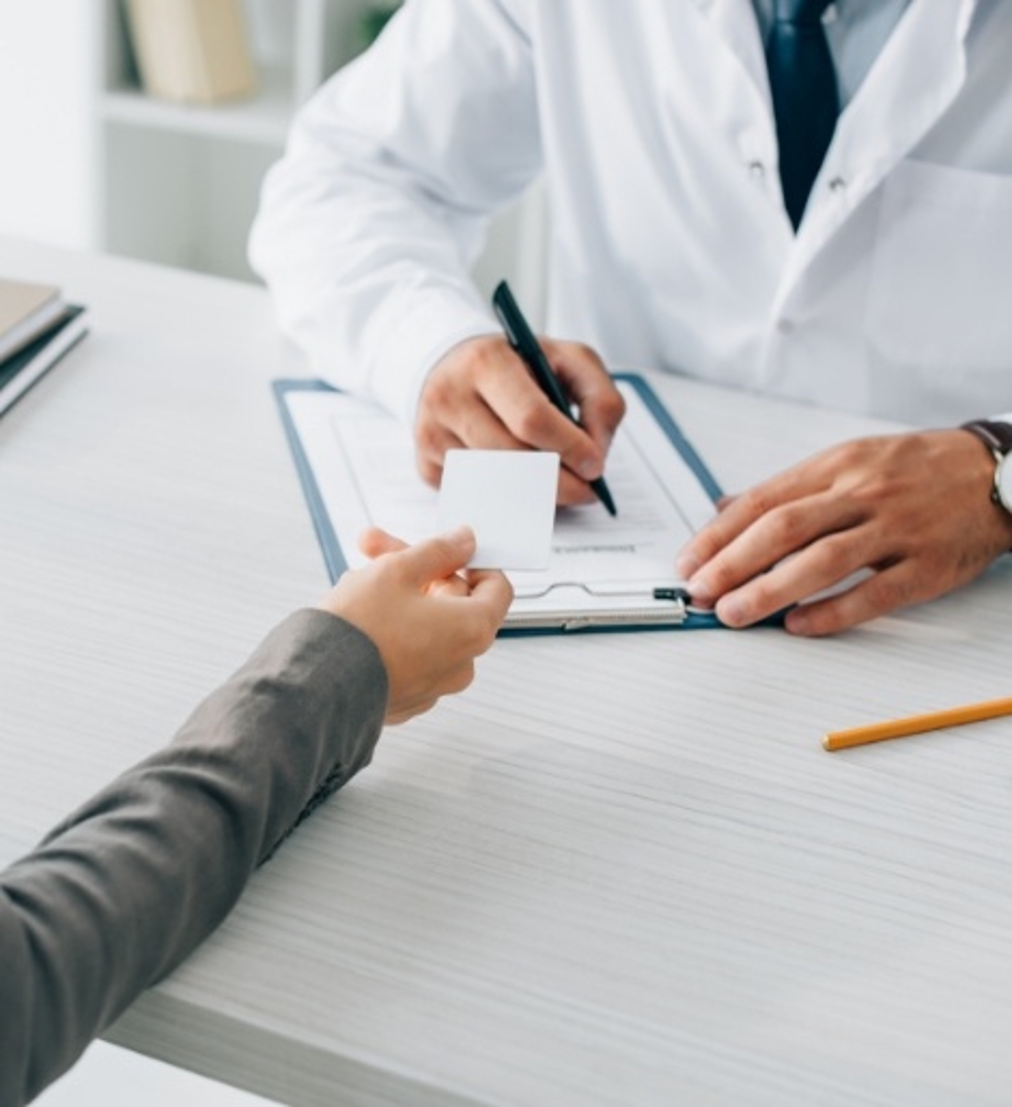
* **the clipboard @ (584, 537) distance from lens:** 129 centimetres
* **pixel (438, 849) vs the white card nearer:** pixel (438, 849)
* **the navy blue clipboard @ (569, 627) depth:** 122 centimetres
* **the black pen @ (539, 367) → the white card @ (502, 505) length:** 13 centimetres
* **the black pen depth from viewpoint:** 136 centimetres
* **d(the clipboard @ (584, 537), the navy blue clipboard @ (569, 627)):** 9 centimetres
* **nearer the camera, pixel (780, 558) or pixel (235, 797):** pixel (235, 797)
* **pixel (436, 255) camera distance:** 155 centimetres
